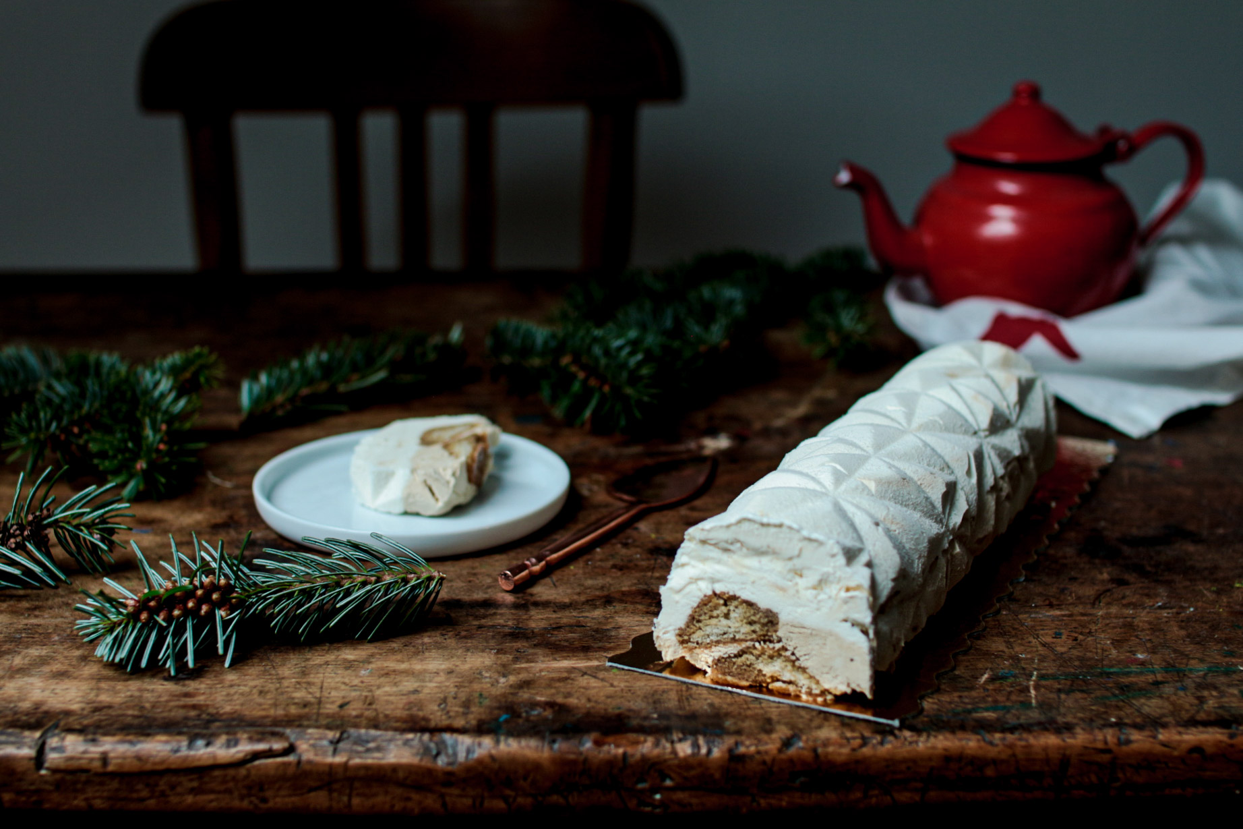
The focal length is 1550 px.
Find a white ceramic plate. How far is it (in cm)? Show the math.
Position in the image: (464, 529)
Edge pixels: (255, 497), (563, 499)
Apparent size = √((563 − 255)² + (499 − 497)²) = 308 px
Real size ≈ 15.1 cm
Depth = focal length × real size / apparent size = 1550 × 15.1 / 308 = 76.0 cm
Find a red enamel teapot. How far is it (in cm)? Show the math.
Position in the image: (1024, 210)
Edge pixels: (868, 235), (1198, 183)
Apparent size = √((1198 − 868)² + (235 − 183)²) = 334 px
Real size ≈ 21.7 cm
Depth = focal length × real size / apparent size = 1550 × 21.7 / 334 = 100.7 cm
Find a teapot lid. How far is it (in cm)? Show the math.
Position in the image: (1026, 133)
Edge pixels: (950, 136), (1109, 137)
Apparent size = √((1109 − 950)² + (137 − 136)²) = 159 px
Real size ≈ 10.2 cm
Depth = focal length × real size / apparent size = 1550 × 10.2 / 159 = 99.4 cm
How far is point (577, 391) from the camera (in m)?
0.863
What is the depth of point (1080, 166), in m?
0.998
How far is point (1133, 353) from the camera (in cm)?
94.0
